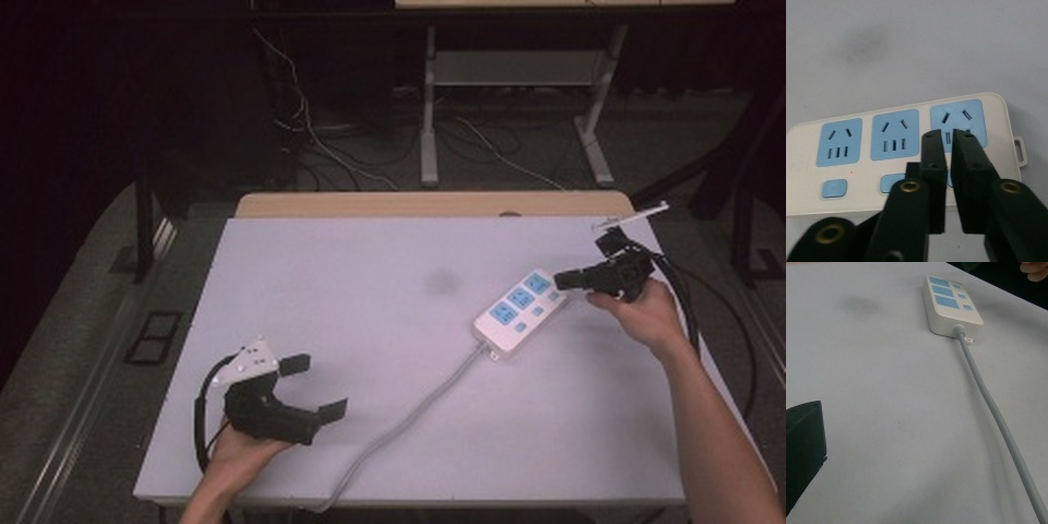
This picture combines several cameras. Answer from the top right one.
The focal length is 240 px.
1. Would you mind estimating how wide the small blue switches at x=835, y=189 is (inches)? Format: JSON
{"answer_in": 0.4}
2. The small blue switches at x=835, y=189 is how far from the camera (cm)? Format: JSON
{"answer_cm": 15.4}
